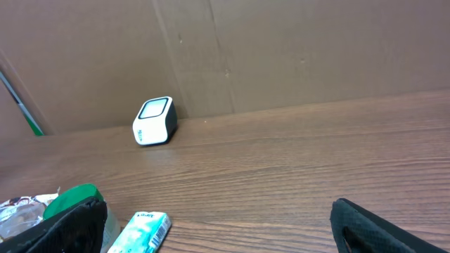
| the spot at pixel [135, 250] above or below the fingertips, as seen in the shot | Below. |
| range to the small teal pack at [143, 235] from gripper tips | 25 cm. |
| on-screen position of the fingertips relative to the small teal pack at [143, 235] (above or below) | Above. |
